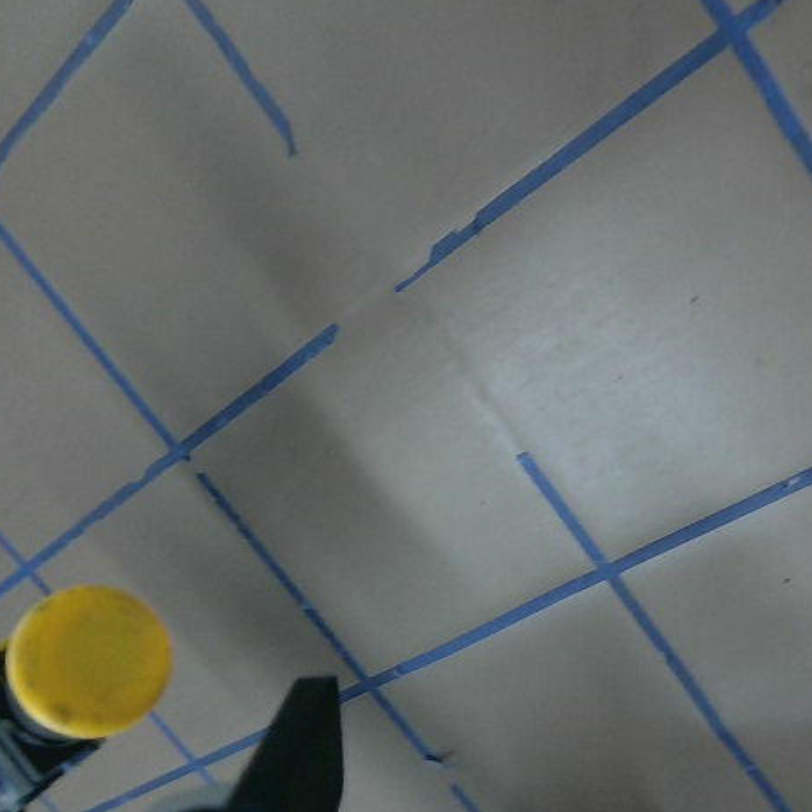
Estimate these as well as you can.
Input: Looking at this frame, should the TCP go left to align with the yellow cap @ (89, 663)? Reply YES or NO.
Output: YES
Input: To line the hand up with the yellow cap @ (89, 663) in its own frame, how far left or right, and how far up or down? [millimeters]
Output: 184 left; 67 down
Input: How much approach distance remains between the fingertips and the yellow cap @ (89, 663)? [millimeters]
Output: 159
